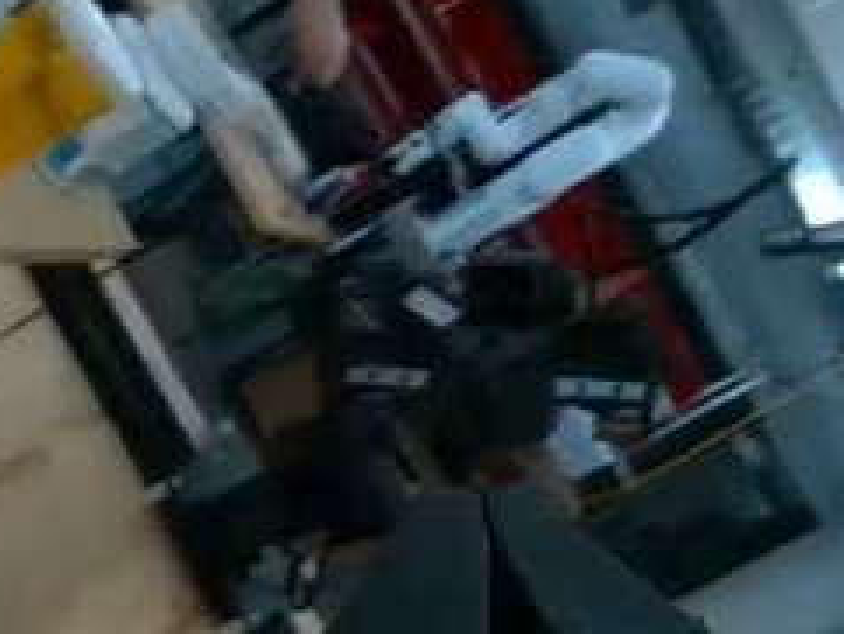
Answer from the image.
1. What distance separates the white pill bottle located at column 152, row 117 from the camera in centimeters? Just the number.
45.4
